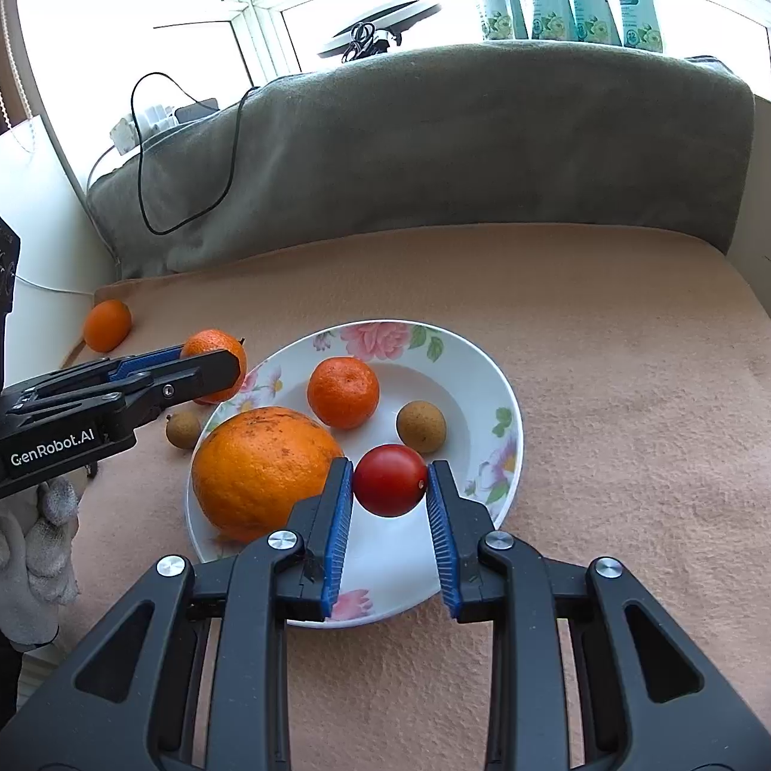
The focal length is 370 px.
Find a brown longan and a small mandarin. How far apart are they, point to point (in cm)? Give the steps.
Brown longan: pixel (422, 426), depth ≈ 18.1 cm
Small mandarin: pixel (344, 392), depth ≈ 19.7 cm
Difference in the image plane ≈ 4.3 cm
Depth difference = 19.7 - 18.1 = 1.6 cm
Total distance = sqrt(difference in the image plane^2 + depth difference^2) = sqrt(4.3^2 + 1.6^2) = 4.6 cm
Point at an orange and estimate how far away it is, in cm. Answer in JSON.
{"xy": [108, 326], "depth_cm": 37.8}
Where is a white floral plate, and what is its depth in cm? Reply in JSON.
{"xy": [479, 371], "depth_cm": 18.8}
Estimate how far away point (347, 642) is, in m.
0.133
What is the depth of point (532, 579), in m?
0.061
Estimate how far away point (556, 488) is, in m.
0.159
